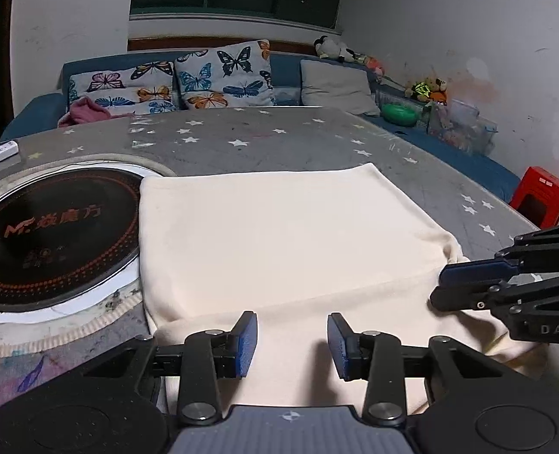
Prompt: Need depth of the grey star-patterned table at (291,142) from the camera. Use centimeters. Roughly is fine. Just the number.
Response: 48

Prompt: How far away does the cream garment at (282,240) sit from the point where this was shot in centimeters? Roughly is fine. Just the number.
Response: 26

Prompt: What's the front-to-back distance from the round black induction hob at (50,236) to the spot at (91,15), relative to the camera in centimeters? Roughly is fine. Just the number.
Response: 108

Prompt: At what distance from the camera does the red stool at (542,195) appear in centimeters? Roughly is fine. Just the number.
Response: 127

